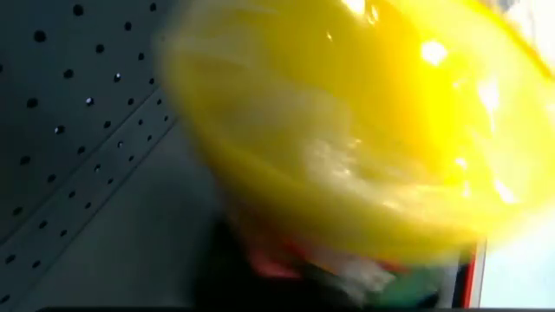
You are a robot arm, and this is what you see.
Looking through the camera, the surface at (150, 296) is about 210 millimetres away.
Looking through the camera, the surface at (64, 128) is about 178 millimetres away.
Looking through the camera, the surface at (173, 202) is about 242 millimetres away.
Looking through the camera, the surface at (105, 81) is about 191 millimetres away.
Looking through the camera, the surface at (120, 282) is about 212 millimetres away.
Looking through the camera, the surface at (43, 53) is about 151 millimetres away.
